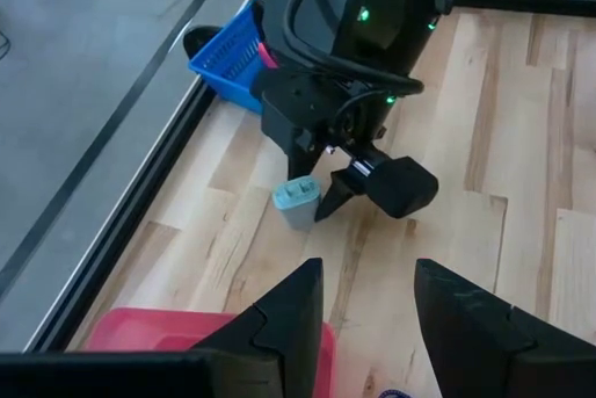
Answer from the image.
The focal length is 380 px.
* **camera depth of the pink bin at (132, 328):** 302mm
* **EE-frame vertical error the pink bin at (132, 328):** Down by 139mm
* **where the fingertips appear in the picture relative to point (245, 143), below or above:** Below
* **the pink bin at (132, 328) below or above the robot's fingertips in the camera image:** Below
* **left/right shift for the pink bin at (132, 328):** Left by 175mm
